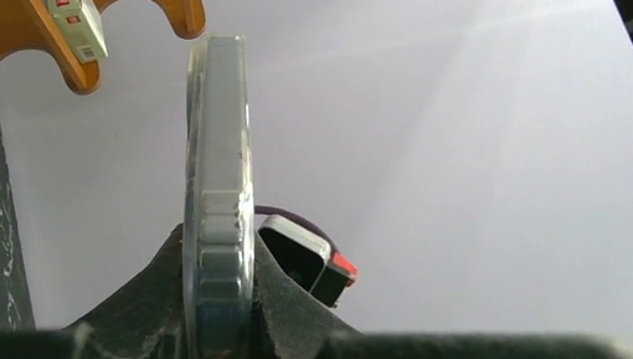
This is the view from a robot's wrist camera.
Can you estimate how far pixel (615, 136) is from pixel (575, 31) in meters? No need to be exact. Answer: 0.18
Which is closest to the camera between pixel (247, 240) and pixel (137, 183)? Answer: pixel (247, 240)
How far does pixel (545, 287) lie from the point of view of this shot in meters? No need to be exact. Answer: 0.85
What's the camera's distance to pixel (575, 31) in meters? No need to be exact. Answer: 0.92
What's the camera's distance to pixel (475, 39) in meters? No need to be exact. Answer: 0.89
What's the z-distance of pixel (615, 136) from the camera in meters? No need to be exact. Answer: 0.90
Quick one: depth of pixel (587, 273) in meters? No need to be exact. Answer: 0.86
